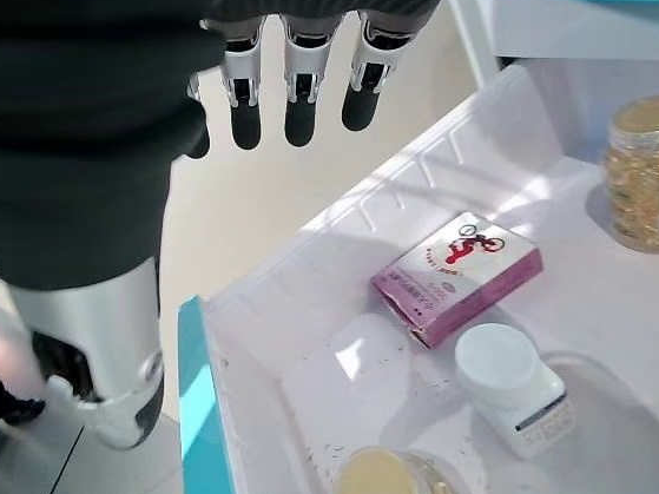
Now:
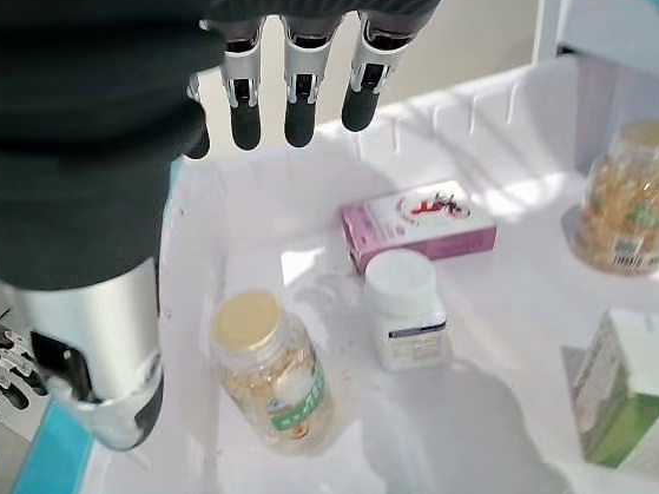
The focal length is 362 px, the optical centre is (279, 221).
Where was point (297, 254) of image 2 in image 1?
[352, 345]
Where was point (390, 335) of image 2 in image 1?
[518, 428]
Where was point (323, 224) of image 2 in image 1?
[361, 303]
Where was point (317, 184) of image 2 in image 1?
[340, 269]
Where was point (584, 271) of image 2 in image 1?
[643, 259]
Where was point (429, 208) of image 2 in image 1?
[461, 250]
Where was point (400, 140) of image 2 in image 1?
[401, 197]
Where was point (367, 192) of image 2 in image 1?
[390, 256]
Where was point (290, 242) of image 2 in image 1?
[337, 334]
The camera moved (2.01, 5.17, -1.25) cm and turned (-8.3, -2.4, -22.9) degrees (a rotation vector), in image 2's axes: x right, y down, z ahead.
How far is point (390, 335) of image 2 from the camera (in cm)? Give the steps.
Same point in image 1: (518, 428)
Lens distortion: small
Without the rotation = (518, 428) rotated by (8.3, 2.4, 22.9) degrees = (434, 441)
Disparity in y = 441 - 335 = 106 px
Pixels from centre = 441 - 221 = 220 px
Depth = (focal length * move down - pixels from centre * move ahead) / disparity = (362 * 5.17 - 220 * (-1.25)) / 106 = (1871.54 - (-275)) / 106 = 2146.54 / 106 = 20.3 cm
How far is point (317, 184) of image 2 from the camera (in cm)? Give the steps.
Same point in image 1: (340, 269)
Lens distortion: small
Without the rotation = (340, 269) rotated by (8.3, 2.4, 22.9) degrees = (341, 241)
Disparity in y = 241 - 184 = 57 px
Pixels from centre = 241 - 221 = 20 px
Depth = (focal length * move down - pixels from centre * move ahead) / disparity = (362 * 5.17 - 20 * (-1.25)) / 57 = (1871.54 - (-25)) / 57 = 1896.54 / 57 = 33.3 cm
